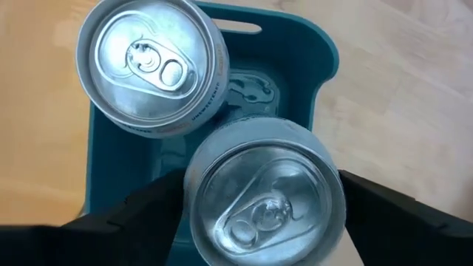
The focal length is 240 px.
What's the depth of the can at (151, 52) in this frame? Use m. Leave out the unit. -> 0.09
What's the depth of the blue tray at (283, 56) in this frame? Use m. Leave out the unit. -> 0.18
If the end effector should aim straight at the can at (151, 52), what in-plane move is needed? Use m. Leave out the unit. Count right and up as positive. -> (-0.04, 0.05)
Looking at the wrist camera feed, what's the up/down separation between the blue tray at (283, 56) and the gripper's pointing line? Use m. Leave out the unit. Use signs: + is up. -> 0.05
Left or right of the claw is the blue tray at (283, 56)? -> right
